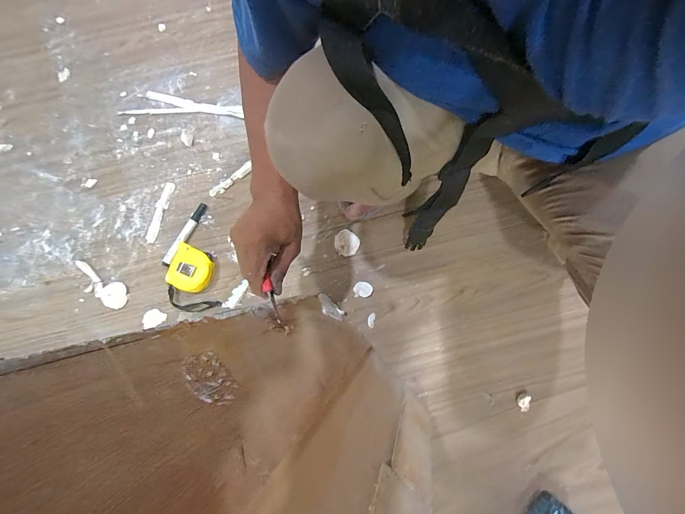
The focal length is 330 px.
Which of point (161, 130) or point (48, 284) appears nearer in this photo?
point (48, 284)

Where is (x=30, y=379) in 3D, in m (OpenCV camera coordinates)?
(-0.147, 0.058, 0.153)

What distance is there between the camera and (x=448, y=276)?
0.598 meters

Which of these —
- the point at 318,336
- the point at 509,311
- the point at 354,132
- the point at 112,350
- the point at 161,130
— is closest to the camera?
the point at 112,350

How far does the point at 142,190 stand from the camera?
26.19 inches

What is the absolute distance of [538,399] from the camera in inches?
21.11

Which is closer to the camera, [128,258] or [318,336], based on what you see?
[318,336]

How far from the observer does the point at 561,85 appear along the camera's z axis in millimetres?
192

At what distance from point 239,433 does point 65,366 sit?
0.356 feet

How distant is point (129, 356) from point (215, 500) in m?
0.098

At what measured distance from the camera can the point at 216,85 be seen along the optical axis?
72.5cm

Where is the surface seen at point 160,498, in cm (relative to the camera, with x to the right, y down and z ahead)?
(-8.7, 11.5, 15.6)

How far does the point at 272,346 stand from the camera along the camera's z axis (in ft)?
1.073

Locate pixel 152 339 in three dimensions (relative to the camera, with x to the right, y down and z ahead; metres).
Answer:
(-0.131, 0.057, 0.223)

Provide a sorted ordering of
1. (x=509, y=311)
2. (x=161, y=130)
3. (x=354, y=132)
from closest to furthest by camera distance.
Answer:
1. (x=354, y=132)
2. (x=509, y=311)
3. (x=161, y=130)

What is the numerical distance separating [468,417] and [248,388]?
0.431 meters

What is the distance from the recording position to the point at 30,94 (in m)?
0.752

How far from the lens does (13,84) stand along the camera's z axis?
2.450 ft

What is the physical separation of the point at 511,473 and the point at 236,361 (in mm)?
498

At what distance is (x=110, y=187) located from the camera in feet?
2.200

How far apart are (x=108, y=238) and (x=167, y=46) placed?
47.1cm

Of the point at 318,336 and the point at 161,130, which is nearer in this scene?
the point at 318,336

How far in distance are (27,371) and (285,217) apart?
277 mm
